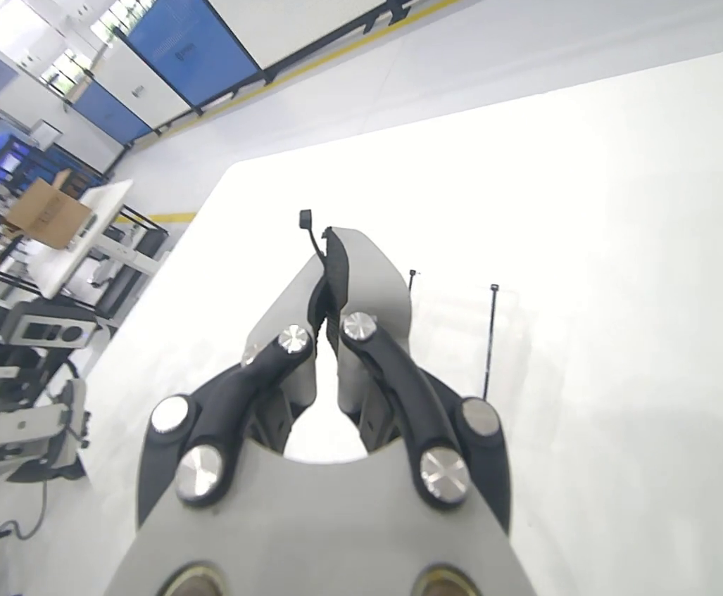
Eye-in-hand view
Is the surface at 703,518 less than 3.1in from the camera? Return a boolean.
false
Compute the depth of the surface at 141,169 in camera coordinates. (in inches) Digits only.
127.3
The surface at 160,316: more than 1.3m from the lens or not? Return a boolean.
false
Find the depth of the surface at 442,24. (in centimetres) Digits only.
154.1
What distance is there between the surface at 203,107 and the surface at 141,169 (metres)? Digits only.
0.991
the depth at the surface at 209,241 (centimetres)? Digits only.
54.1
